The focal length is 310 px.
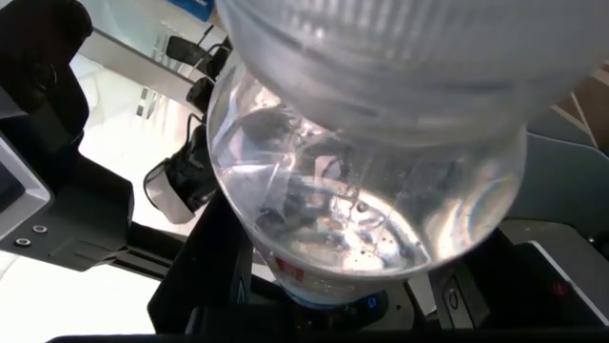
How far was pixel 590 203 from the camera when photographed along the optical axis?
928mm

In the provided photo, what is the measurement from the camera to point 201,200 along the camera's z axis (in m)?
0.674

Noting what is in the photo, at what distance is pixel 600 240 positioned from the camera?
879 millimetres

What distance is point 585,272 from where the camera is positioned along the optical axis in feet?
2.449

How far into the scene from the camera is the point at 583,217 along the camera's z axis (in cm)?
92.7
